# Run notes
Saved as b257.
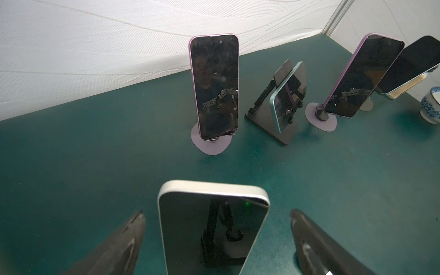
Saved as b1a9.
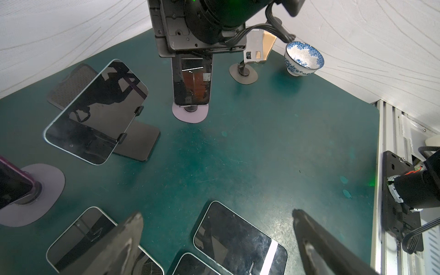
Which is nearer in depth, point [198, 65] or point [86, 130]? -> Point [86, 130].
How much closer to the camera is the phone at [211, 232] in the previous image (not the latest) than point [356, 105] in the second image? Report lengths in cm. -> 35.6 centimeters.
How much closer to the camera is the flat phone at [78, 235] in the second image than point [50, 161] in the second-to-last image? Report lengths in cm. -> 4.9 centimeters.
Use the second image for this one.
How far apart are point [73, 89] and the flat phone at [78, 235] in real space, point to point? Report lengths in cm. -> Roughly 19.0 centimeters.
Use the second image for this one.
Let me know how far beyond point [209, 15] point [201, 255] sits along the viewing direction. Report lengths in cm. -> Roughly 12.1 centimeters.
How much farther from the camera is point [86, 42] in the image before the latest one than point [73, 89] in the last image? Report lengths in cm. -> 8.1 centimeters.
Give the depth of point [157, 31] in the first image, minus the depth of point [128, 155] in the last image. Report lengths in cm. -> 4.9 centimeters.
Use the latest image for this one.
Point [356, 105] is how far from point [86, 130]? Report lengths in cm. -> Roughly 65.5 centimeters.
